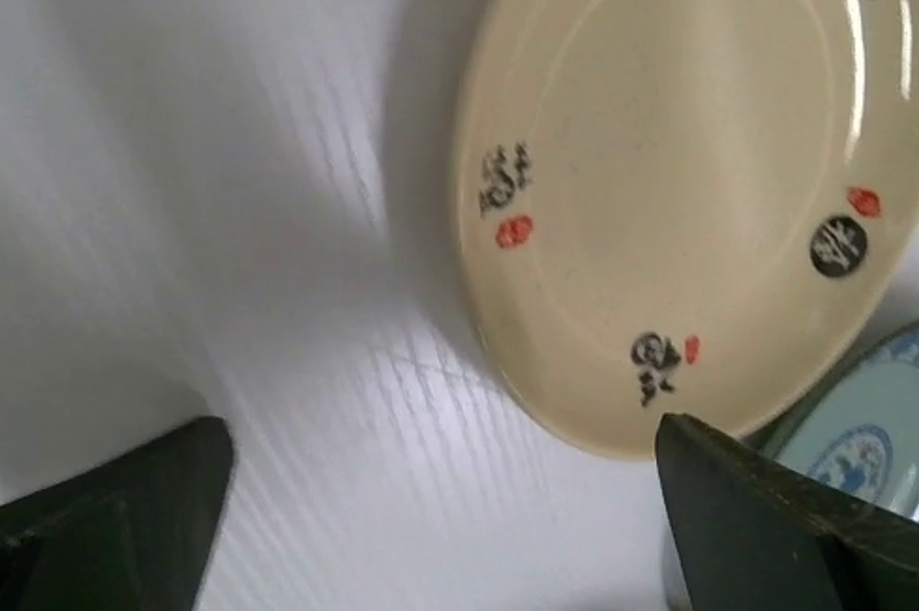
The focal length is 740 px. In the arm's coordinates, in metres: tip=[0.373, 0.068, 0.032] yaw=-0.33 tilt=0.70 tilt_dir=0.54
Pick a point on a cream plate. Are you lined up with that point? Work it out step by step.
Cream plate: at (700, 124)
Where the gripper would land if it went straight down: (394, 389)
Error right in the image ≈ 0.084 m
Error up in the image ≈ 0.054 m
Image right, in the arm's axes = (cos(yaw), sin(yaw)) = (cos(-0.33), sin(-0.33)) = (0.946, -0.324)
Image up, in the arm's axes = (-sin(yaw), cos(yaw)) = (0.324, 0.946)
Move = error right · image right + error up · image up = 0.084 · (0.946, -0.324) + 0.054 · (0.324, 0.946) = (0.097, 0.024) m
New position = tip + move = (0.373, 0.068) + (0.097, 0.024) = (0.470, 0.092) m
Distance to move = √(0.097² + 0.024²) = 0.100 m
Lined up (within 0.02 m)? 0.100 ≥ 0.02, so no
